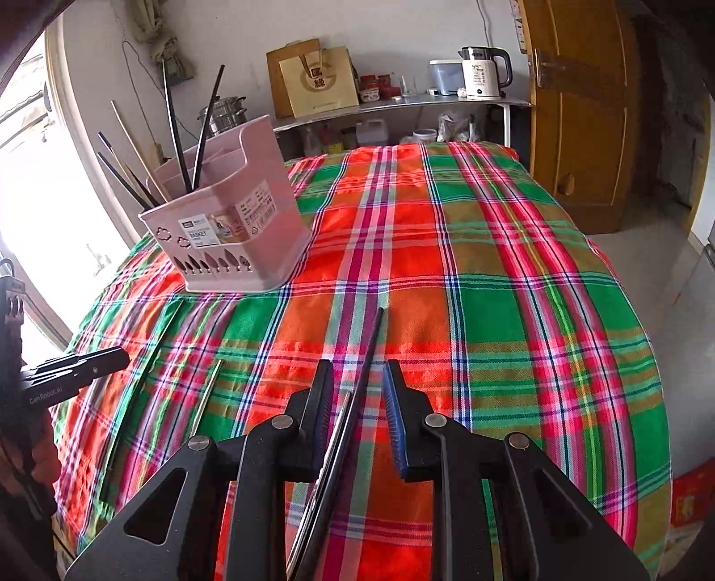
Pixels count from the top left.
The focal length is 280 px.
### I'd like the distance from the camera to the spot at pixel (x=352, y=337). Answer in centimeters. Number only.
18.6

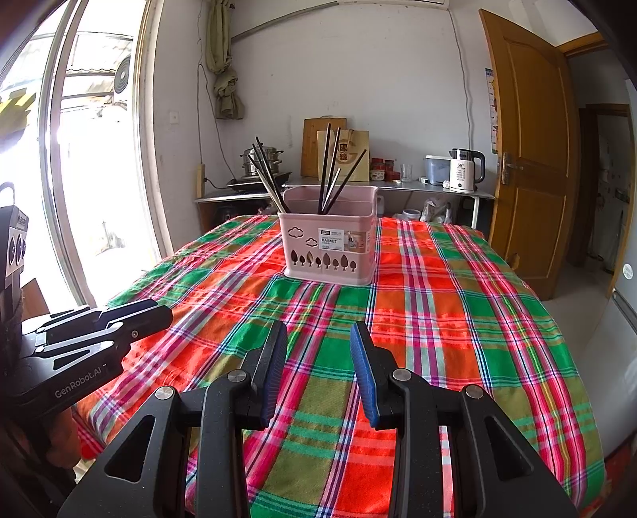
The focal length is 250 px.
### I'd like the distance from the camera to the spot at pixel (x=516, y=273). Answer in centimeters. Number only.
122.1

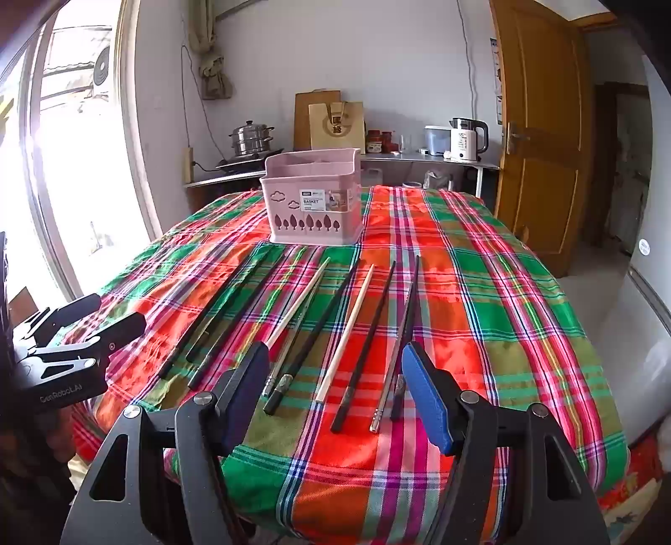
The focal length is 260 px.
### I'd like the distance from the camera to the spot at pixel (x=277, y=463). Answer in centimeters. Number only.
13.7

